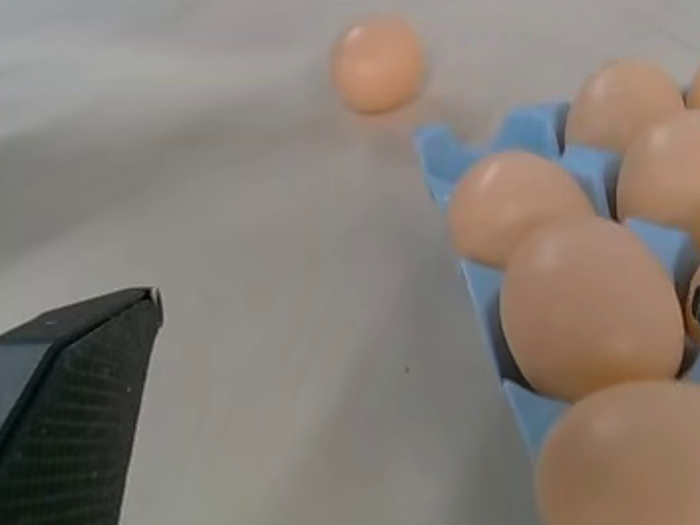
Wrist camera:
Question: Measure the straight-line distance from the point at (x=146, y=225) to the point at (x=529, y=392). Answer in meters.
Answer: 0.178m

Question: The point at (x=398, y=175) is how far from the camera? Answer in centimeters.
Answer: 30.3cm

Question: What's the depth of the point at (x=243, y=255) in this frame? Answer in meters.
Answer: 0.276m

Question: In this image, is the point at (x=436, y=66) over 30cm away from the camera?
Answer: yep

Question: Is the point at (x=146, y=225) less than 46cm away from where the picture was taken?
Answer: yep

